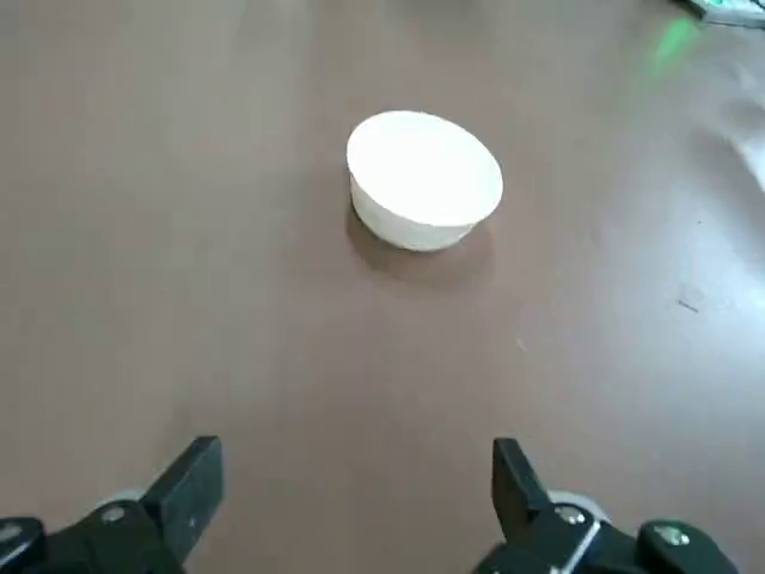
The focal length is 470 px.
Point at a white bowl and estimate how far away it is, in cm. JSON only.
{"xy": [424, 179], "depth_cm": 36.0}
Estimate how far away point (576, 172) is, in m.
0.451
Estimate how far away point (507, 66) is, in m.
0.532
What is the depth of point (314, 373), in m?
0.284
